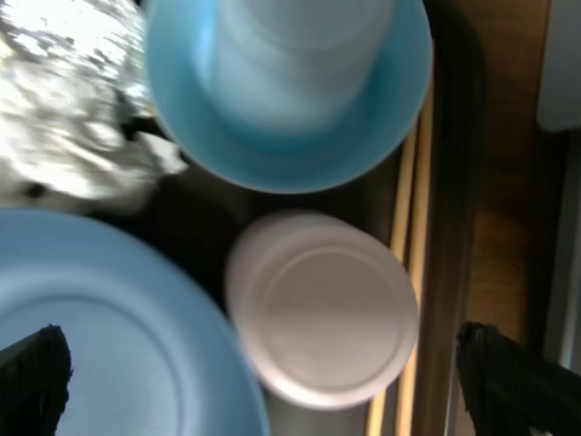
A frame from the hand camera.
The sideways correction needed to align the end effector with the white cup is two centimetres to the right.
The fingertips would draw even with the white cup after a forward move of three centimetres.
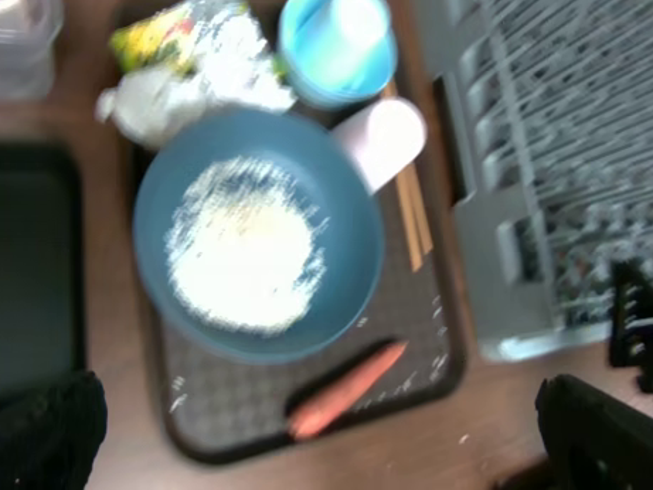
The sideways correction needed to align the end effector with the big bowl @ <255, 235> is six centimetres to the left.
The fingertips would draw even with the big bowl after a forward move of twenty-nine centimetres.
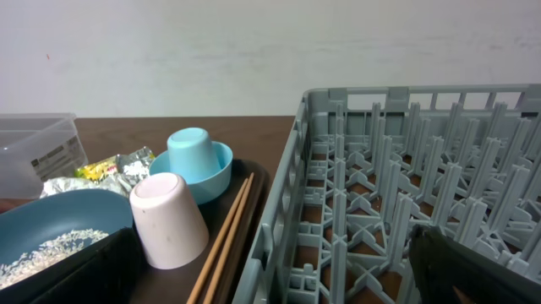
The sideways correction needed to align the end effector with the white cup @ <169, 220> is ten centimetres to the left.
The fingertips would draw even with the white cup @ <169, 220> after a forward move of fourteen centimetres.
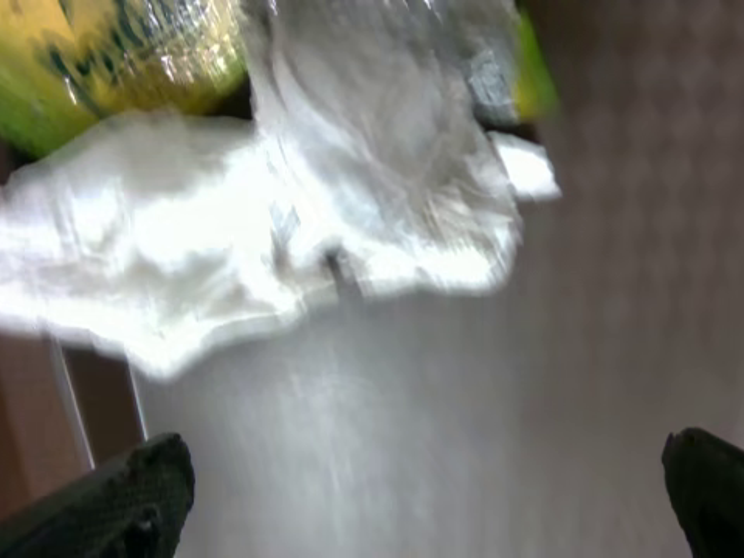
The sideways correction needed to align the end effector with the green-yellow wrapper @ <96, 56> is eight centimetres to the left.
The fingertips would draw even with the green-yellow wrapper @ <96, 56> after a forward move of six centimetres.
